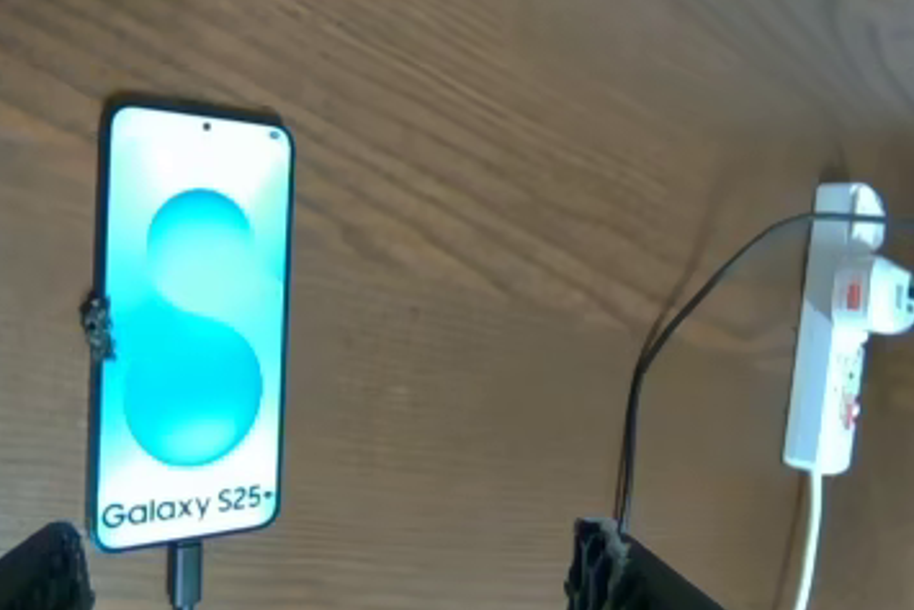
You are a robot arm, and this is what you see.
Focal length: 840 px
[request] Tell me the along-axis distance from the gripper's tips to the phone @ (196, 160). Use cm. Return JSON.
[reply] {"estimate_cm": 22.0}
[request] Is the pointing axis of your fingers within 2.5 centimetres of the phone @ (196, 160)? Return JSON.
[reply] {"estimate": false}
